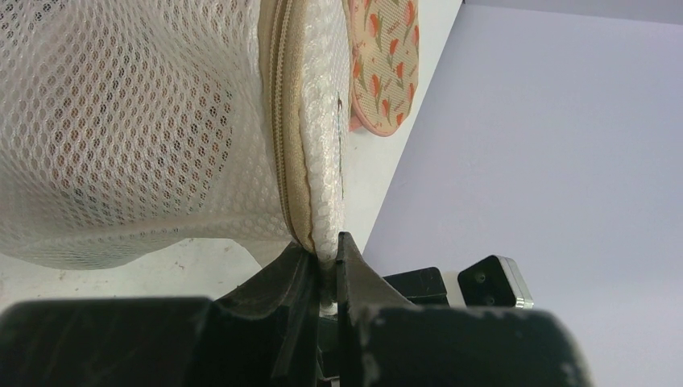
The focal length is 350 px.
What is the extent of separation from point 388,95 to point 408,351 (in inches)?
20.03

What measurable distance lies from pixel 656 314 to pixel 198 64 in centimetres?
80.0

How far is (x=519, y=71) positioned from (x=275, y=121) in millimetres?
797

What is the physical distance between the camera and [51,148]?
0.464 feet

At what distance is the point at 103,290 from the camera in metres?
0.282

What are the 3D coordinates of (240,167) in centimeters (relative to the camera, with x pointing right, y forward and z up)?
(-3.8, 13.5, 1.2)

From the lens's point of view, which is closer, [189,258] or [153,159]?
[153,159]

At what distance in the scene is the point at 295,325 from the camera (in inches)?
2.78

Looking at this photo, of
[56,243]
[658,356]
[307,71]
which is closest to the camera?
[307,71]

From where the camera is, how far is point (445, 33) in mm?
746

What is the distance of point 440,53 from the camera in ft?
2.483

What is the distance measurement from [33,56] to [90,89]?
0.078 ft

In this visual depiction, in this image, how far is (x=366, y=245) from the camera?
830mm

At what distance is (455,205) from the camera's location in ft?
2.498

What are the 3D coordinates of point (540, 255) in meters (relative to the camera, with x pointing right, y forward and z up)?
(0.394, 0.680, -0.114)

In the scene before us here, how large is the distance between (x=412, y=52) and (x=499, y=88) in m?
0.343

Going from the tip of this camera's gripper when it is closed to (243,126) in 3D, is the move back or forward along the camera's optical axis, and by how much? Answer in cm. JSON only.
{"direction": "back", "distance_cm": 2.1}

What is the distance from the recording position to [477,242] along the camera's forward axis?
732 millimetres

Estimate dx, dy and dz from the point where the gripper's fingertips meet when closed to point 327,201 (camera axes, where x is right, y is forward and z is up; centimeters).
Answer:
(0.1, -3.8, 1.6)

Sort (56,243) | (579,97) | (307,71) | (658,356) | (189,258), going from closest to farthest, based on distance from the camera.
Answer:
(307,71), (56,243), (189,258), (658,356), (579,97)

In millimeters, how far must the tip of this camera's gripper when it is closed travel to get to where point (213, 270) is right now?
278

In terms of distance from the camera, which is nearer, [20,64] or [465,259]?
[20,64]

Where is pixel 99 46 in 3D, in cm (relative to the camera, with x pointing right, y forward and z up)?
(-9.7, 13.9, 6.1)

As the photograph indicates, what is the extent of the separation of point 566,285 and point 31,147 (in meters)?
0.779

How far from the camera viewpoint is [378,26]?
1.421 feet

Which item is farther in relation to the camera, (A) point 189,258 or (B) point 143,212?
(A) point 189,258

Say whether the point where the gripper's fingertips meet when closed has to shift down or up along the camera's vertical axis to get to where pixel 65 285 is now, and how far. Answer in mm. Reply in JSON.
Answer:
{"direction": "down", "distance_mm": 48}
